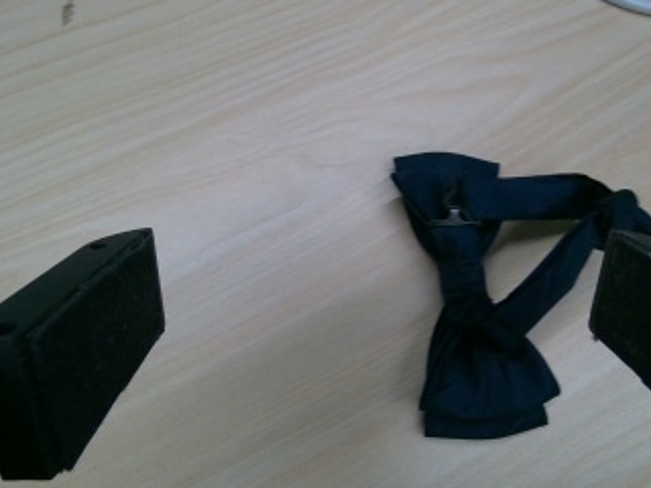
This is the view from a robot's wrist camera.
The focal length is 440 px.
I need the actual distance from the point at (171, 436) to the point at (387, 102), not the on-screen one. (Unit: inches) Number only. 6.8
I need the actual distance from the point at (418, 249) to the point at (511, 70), not the on-screen one. (Unit: inches) Number only. 4.3
I need the actual distance from the point at (74, 80) to the point at (230, 265), not the on-screen one. (Unit: inches) Number only. 5.0
How far does the camera sit from the point at (171, 436)? (Unit: inches) Number only. 6.8
